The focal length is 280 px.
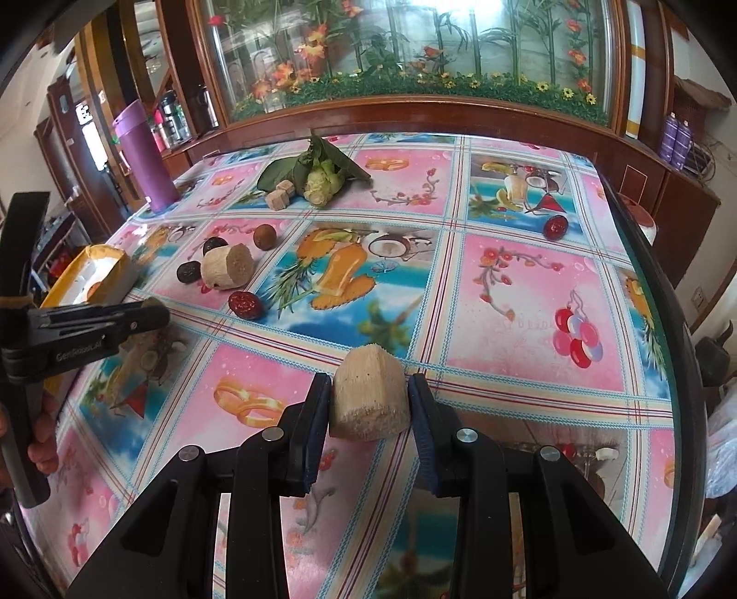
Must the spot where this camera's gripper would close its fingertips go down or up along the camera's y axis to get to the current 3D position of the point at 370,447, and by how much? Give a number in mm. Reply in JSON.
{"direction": "down", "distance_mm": 31}

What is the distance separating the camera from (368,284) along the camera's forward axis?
19.6 centimetres

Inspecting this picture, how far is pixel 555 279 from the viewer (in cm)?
17.6

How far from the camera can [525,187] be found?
251 mm

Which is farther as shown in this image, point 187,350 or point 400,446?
point 187,350

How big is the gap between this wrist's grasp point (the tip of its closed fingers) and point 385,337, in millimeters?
43

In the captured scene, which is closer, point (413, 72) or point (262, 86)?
point (413, 72)

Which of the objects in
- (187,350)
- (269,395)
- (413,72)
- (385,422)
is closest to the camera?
(385,422)

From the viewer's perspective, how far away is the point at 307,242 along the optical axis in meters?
0.24

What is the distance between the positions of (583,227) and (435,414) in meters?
0.26

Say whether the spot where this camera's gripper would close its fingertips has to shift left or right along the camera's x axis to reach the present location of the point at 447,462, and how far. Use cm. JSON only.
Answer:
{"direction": "right", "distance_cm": 2.2}

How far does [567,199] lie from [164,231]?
1.707 feet

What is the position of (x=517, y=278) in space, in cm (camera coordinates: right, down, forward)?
(10.9, -2.1, 18.2)

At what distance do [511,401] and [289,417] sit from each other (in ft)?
0.36

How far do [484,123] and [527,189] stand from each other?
32.65 inches

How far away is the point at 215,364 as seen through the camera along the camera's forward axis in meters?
0.17

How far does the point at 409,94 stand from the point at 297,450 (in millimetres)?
1171

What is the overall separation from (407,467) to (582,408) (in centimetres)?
10.2

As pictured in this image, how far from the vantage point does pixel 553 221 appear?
0.648 feet

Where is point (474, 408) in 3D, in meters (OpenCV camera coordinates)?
(0.055, 0.051, 0.130)

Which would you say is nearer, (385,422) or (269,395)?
(385,422)

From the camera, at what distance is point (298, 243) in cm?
24.0

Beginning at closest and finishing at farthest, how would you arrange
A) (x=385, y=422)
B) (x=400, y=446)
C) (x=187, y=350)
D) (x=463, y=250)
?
(x=385, y=422) < (x=400, y=446) < (x=187, y=350) < (x=463, y=250)

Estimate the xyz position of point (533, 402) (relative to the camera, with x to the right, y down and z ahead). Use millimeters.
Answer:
(89, 50, 125)

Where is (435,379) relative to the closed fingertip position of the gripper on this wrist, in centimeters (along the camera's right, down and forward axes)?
(3.6, 0.2, 1.5)

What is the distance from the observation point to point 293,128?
1056 mm

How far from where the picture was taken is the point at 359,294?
19.2 centimetres
